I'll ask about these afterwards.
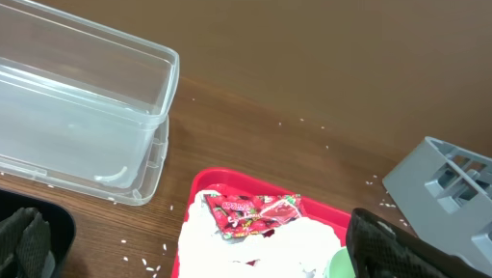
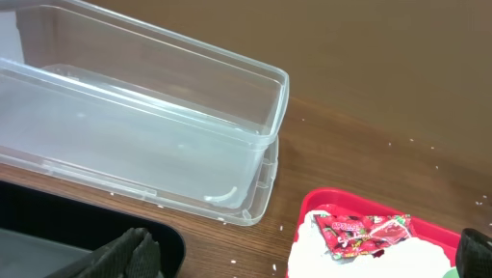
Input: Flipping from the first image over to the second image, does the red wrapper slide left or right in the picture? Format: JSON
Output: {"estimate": "right"}
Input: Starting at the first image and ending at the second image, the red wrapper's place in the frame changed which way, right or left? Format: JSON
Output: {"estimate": "right"}
